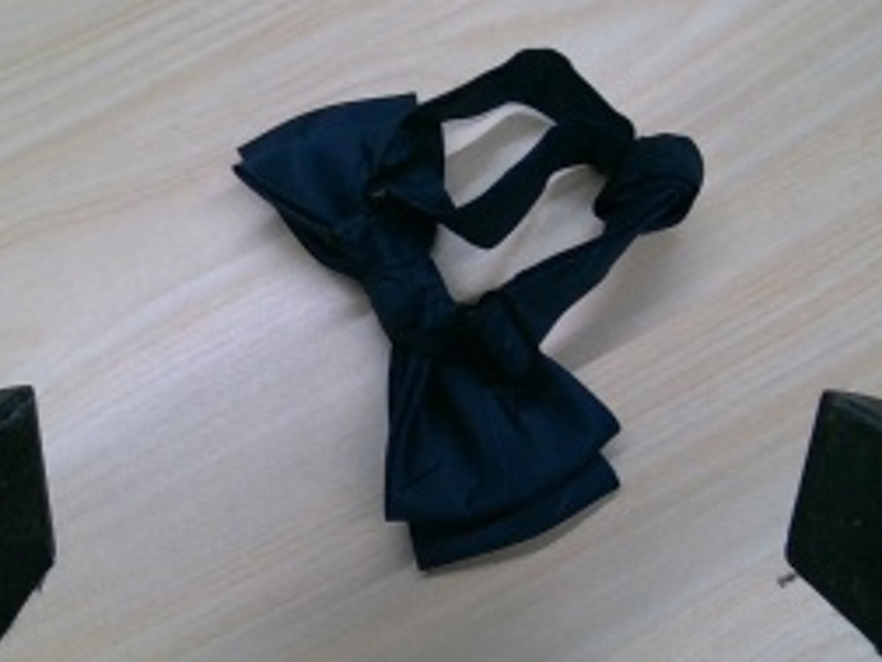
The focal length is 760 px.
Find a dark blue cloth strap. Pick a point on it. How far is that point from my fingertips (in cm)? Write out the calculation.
Where the fingertips would meet: pixel (435, 427), depth ≈ 11.2 cm
Dark blue cloth strap: pixel (505, 429), depth ≈ 16.2 cm
Ahead = object depth - fingertip depth = 16.2 - 11.2 = 5.0 cm
Right of the fingertips ≈ 1.9 cm
Down from the fingertips ≈ 0.1 cm
Straight-line distance = sqrt(ahead^2 + right^2 + down^2) = sqrt(5.0^2 + 1.9^2 + 0.1^2) = 5.3 cm
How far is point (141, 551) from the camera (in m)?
0.176
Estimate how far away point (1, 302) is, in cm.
19.5
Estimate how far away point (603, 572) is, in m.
0.165
